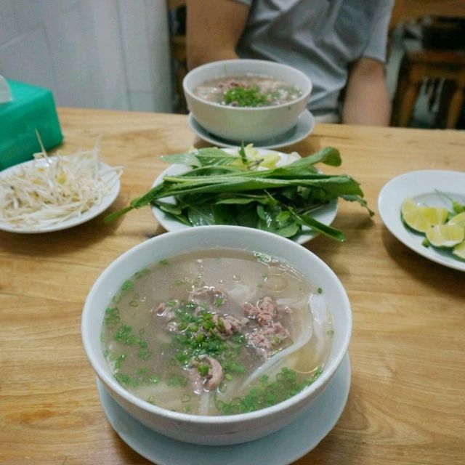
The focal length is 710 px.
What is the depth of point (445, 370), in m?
0.571
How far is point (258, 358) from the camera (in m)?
0.519
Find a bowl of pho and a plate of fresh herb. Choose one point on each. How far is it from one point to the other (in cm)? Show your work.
Bowl of pho: pixel (216, 333), depth ≈ 52.9 cm
Plate of fresh herb: pixel (249, 191), depth ≈ 68.8 cm
Difference in the image plane ≈ 11.8 cm
Depth difference = 68.8 - 52.9 = 15.9 cm
Distance = sqrt(difference in the image plane^2 + depth difference^2) = sqrt(11.8^2 + 15.9^2) = 19.8 cm
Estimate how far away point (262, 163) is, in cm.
74.8
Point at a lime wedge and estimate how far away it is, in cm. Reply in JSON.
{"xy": [422, 216], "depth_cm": 69.8}
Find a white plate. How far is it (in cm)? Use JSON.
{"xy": [301, 238], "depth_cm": 64.8}
